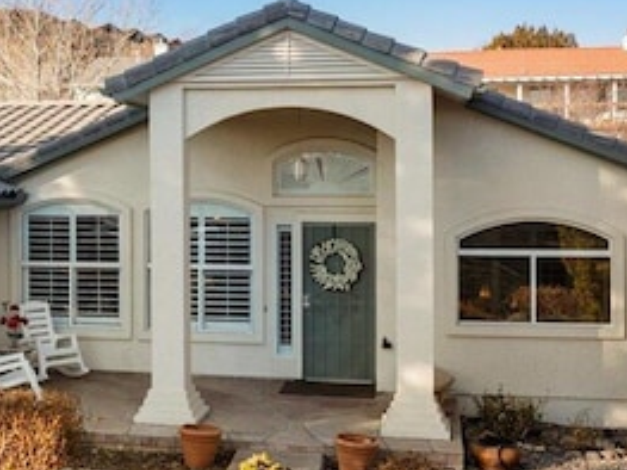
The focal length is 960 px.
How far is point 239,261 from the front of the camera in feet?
45.4

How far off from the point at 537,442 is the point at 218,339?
4488mm

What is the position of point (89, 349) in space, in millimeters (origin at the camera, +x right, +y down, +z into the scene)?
(-3305, 1700, 13868)

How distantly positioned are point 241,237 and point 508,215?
11.9 ft

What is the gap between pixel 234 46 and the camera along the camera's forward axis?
1086 cm

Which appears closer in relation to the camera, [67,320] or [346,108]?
[346,108]

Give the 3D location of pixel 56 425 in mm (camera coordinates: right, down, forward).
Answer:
(-2120, 1585, 7693)

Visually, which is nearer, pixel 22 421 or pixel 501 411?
pixel 22 421

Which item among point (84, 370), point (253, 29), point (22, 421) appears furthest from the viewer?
point (84, 370)

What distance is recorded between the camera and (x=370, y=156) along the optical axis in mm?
13532

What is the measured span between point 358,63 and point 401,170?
1285 millimetres

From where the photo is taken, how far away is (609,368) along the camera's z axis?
42.0 feet

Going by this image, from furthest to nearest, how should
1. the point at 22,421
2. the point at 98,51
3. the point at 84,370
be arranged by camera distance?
the point at 98,51 → the point at 84,370 → the point at 22,421

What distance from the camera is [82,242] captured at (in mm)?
13891

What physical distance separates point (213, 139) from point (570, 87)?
39055mm

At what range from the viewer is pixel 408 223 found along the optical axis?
36.2 feet

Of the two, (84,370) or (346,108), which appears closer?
(346,108)

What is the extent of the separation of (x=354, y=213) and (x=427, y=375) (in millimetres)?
3235

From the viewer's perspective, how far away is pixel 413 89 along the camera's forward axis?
11.0 metres

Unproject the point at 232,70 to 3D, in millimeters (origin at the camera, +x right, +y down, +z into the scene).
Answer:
(-931, -1880, 10967)

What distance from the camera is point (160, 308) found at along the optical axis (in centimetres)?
1112

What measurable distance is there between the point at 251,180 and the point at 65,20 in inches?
902

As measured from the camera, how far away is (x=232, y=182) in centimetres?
1370
